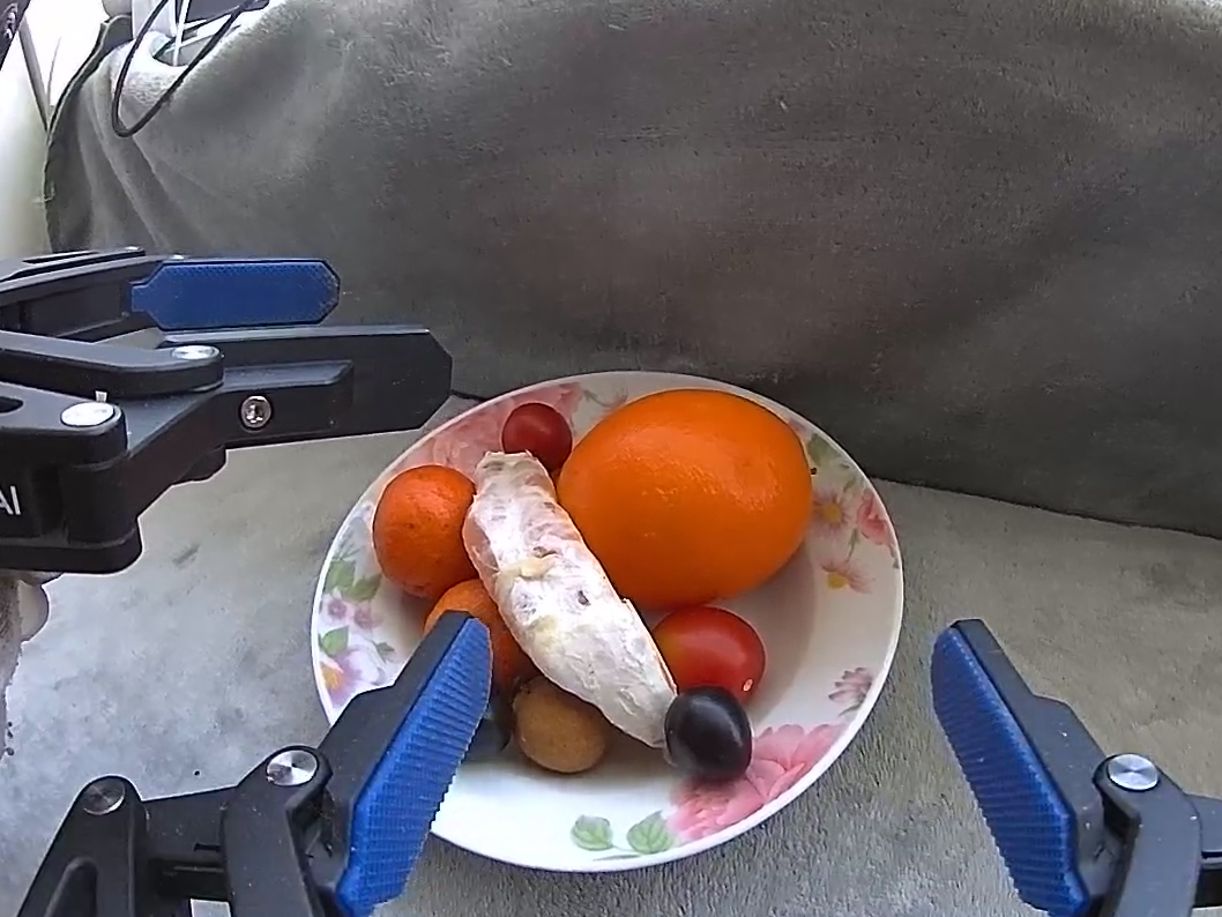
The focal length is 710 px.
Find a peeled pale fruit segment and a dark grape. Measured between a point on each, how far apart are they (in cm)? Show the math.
Peeled pale fruit segment: at (574, 598), depth ≈ 16.9 cm
Dark grape: at (706, 731), depth ≈ 15.7 cm
Offset in the image plane ≈ 4.4 cm
Depth offset = 16.9 − 15.7 = 1.2 cm
Total distance = √(offset in the image plane² + depth offset²) = √(4.4² + 1.2²) = 4.6 cm
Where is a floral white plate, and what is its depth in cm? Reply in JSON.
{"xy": [850, 633], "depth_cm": 18.8}
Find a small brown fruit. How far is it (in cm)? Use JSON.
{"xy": [563, 725], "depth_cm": 16.8}
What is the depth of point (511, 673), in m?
0.182
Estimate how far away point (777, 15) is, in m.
0.165
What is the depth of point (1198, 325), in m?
0.173
